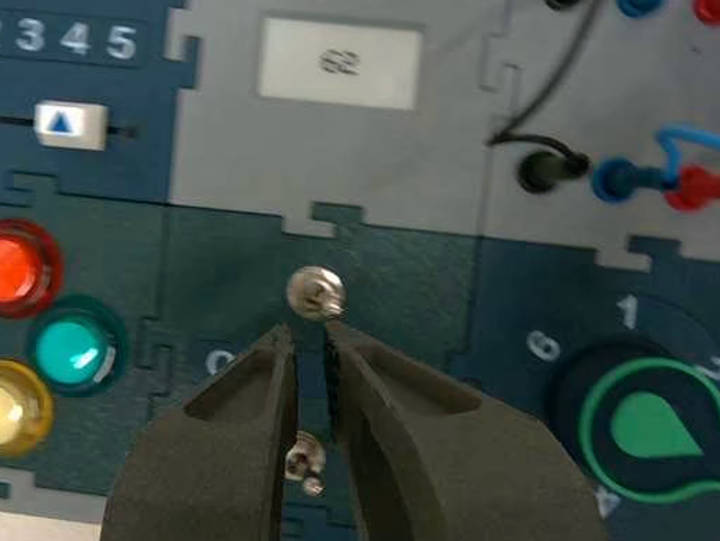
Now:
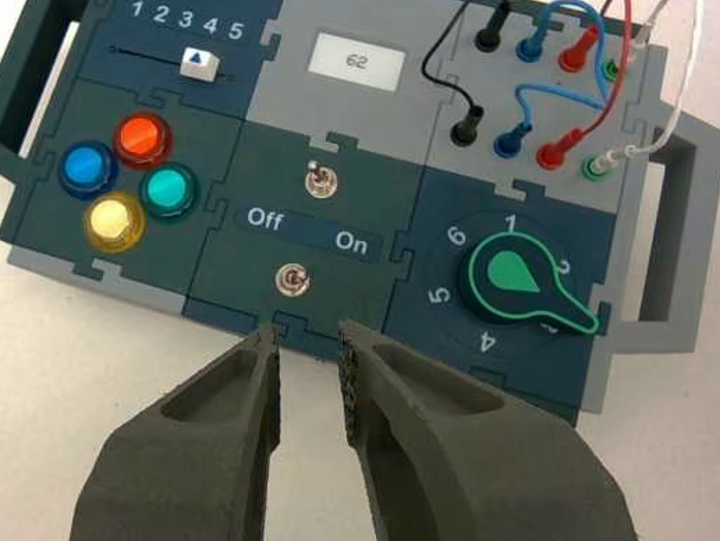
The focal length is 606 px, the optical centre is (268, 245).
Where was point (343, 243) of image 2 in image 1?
hidden
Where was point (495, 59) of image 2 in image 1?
[579, 20]
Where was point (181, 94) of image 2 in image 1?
[56, 175]
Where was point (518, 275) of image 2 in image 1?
[664, 430]
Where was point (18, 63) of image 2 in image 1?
out of view
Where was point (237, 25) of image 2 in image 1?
[121, 32]
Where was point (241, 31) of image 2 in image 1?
[131, 41]
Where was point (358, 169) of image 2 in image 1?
[372, 260]
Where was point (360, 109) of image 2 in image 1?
[358, 153]
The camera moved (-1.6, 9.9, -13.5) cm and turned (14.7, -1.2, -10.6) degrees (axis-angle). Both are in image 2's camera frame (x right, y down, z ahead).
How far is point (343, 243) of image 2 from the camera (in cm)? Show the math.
Match in image 1: hidden, so can't triangulate
Depth: about 31.0 cm
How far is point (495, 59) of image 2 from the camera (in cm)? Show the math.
Match in image 1: (579, 20)
Lens distortion: small
Without the rotation = (579, 20) rotated by (-14.7, 1.2, 10.6) degrees = (601, 241)
Shift in y = 241 - 59 = 182 px
Pixels from centre = 241 - 245 = -4 px
Depth = (focal length * move down - pixels from centre * move ahead) / shift = (606 * 9.9 - (-4) * (-13.5)) / 182 = (5999.4 - 54) / 182 = 5945.4 / 182 = 32.7 cm
